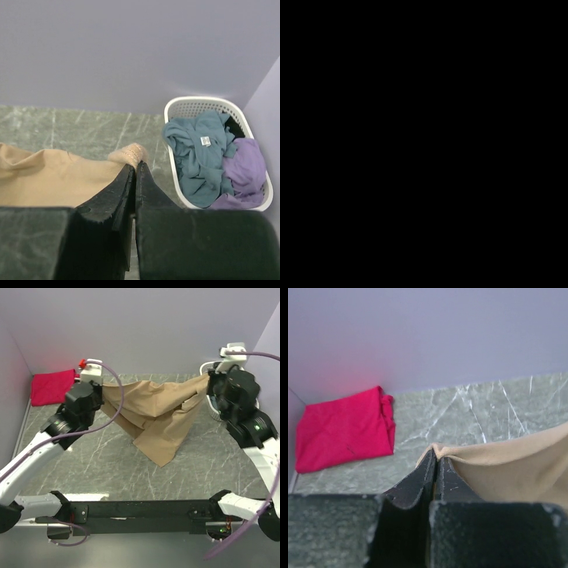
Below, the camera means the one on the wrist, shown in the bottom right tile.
Prompt: What depth does the camera see the red-pink t-shirt seen at [344, 431] at? I need it in cm. No need to be exact.
Response: 58 cm

Prompt: I'm curious how wide the red-pink t-shirt seen at [344, 431] is. I need it in cm. No need to be exact.
Response: 25 cm

